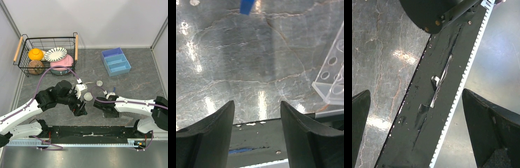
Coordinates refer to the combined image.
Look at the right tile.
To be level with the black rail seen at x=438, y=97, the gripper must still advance 0.11 m.
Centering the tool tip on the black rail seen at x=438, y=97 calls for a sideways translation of 0.05 m right.
